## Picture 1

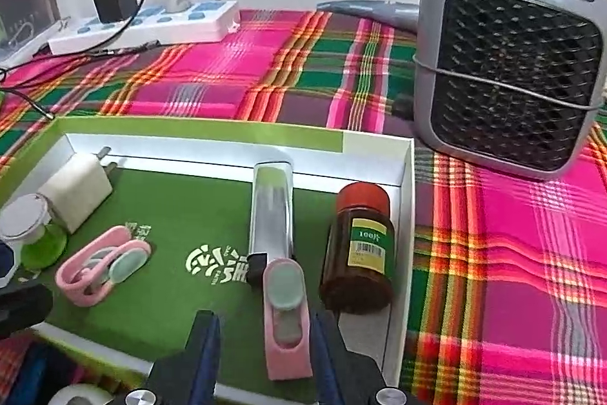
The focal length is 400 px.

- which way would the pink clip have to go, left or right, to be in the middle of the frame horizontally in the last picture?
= right
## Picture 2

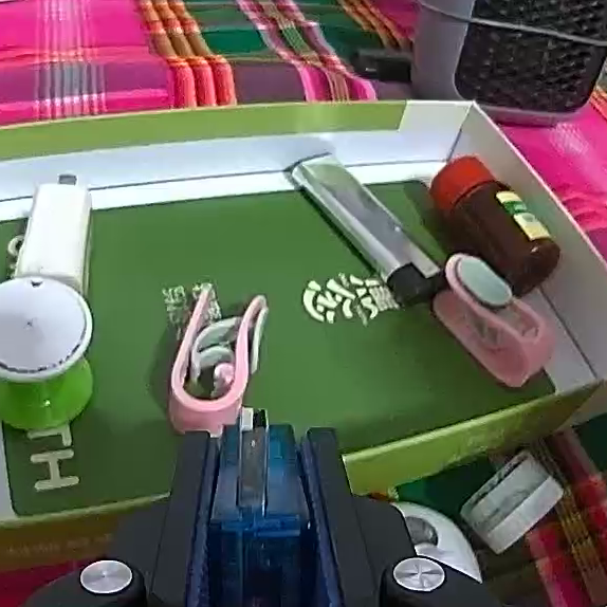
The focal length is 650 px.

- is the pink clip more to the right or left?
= right
